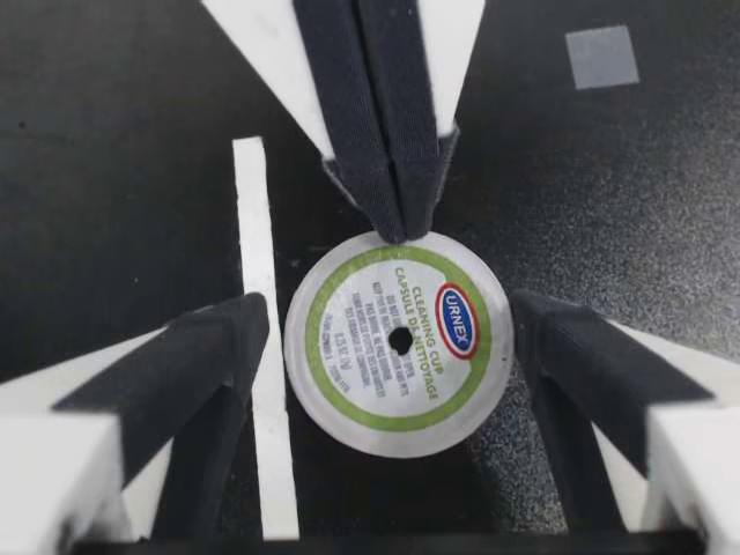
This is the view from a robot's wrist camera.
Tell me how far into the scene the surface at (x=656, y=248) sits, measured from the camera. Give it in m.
~0.200 metres
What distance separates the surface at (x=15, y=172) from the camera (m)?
~0.213 metres
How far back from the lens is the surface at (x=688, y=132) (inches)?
~8.1 inches
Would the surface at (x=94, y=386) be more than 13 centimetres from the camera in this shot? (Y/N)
N
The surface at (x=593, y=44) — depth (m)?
~0.214 metres
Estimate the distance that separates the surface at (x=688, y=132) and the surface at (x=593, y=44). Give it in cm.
~3.7 centimetres
